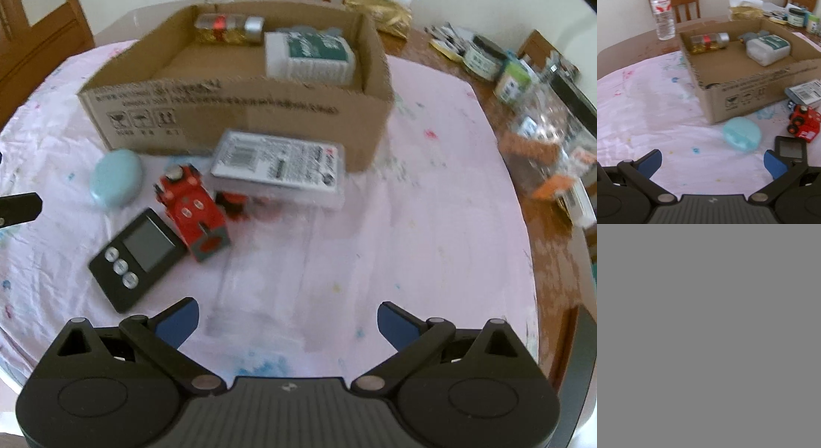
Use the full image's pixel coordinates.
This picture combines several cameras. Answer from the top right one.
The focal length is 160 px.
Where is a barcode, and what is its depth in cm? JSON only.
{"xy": [808, 92], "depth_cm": 22.8}
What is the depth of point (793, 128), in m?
0.210
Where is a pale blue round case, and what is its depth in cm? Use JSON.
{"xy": [742, 134], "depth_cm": 21.3}
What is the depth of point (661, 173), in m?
0.201
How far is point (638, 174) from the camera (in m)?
0.076
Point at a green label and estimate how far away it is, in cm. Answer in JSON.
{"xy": [776, 42], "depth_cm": 29.6}
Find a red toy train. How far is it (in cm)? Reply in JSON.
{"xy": [805, 122], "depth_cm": 19.3}
